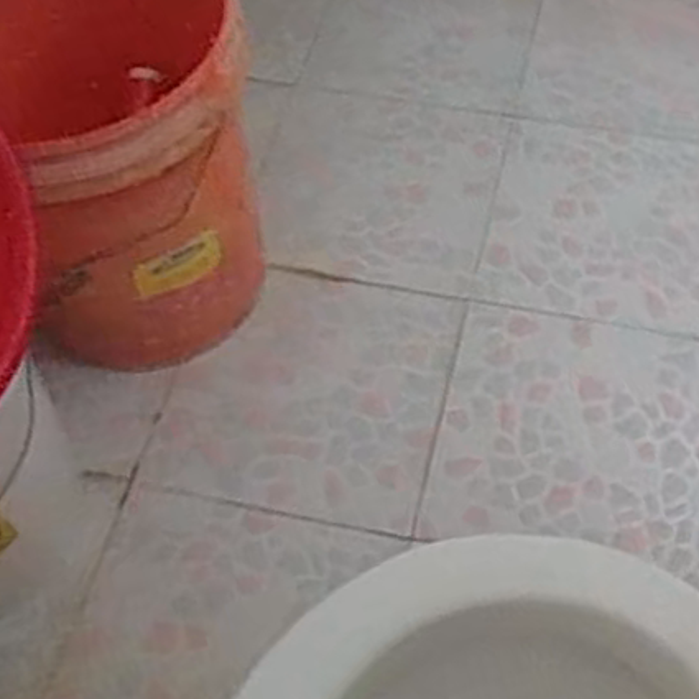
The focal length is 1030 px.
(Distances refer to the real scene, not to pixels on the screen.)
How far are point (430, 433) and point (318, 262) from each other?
258 mm

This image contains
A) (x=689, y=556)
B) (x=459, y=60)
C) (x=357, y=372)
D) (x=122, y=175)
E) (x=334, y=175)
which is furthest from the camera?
(x=459, y=60)

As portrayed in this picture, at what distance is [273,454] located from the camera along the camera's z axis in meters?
1.066

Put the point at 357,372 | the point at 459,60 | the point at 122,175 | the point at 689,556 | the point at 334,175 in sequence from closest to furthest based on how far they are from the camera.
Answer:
the point at 122,175
the point at 689,556
the point at 357,372
the point at 334,175
the point at 459,60

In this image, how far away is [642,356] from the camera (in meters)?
1.112

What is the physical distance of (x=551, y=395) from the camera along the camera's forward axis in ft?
3.591

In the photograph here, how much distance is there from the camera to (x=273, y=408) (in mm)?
1092

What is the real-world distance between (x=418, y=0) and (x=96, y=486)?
81.1 cm

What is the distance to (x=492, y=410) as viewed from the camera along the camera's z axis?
108.5 cm

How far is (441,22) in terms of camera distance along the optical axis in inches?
55.75

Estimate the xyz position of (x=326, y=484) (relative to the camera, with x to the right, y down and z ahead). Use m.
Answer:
(-0.022, 0.136, 1.049)

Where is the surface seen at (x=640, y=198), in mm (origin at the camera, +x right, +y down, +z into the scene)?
(356, -185, 1236)

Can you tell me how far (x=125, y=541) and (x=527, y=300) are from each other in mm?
504

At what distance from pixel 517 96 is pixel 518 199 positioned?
0.178 metres

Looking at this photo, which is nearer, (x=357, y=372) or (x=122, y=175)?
(x=122, y=175)

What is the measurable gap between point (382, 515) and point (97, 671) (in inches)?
11.73

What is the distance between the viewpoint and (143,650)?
0.975 m

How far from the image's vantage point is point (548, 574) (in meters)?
0.586

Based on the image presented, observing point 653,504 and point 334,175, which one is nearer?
point 653,504

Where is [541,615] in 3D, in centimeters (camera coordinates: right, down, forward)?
(10.9, 15.1, 58.3)

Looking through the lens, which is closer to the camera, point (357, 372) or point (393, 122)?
point (357, 372)

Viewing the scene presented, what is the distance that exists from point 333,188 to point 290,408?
30.0 centimetres

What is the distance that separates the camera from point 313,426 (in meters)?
1.080
